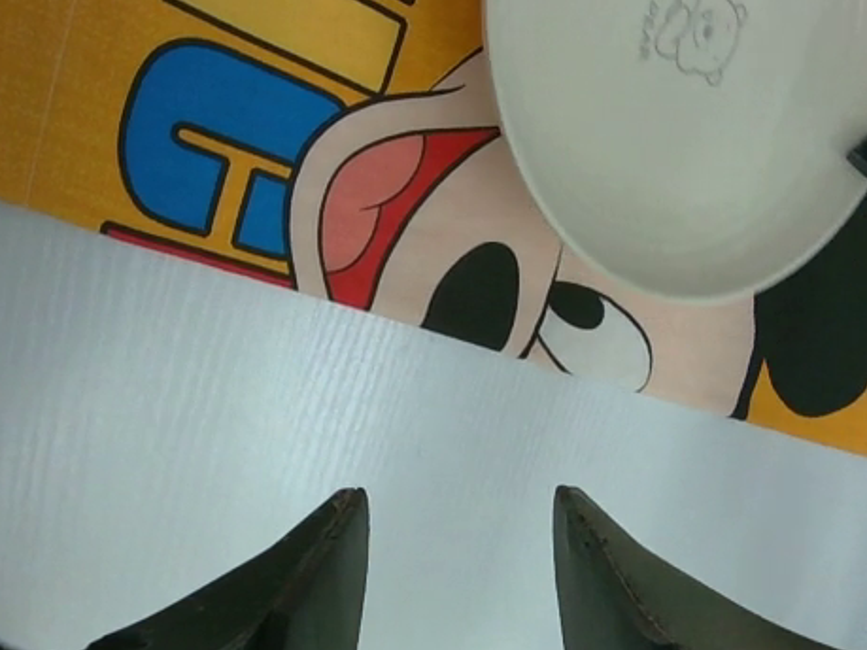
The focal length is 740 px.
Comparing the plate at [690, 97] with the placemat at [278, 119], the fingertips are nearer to the placemat.
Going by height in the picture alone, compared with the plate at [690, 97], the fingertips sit lower.
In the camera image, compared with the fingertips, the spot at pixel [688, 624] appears lower.
